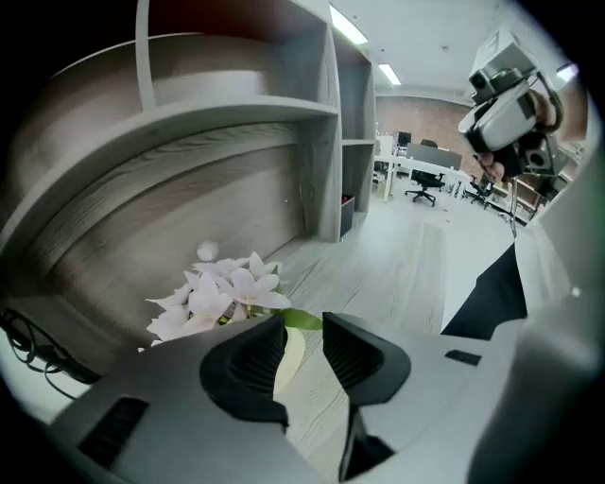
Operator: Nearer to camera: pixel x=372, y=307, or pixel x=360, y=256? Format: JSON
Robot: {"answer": "pixel x=372, y=307"}
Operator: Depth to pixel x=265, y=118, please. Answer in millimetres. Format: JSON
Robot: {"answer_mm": 208}
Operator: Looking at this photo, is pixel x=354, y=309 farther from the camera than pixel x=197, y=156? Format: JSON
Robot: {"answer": true}
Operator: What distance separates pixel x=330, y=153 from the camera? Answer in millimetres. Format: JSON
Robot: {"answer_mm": 290}
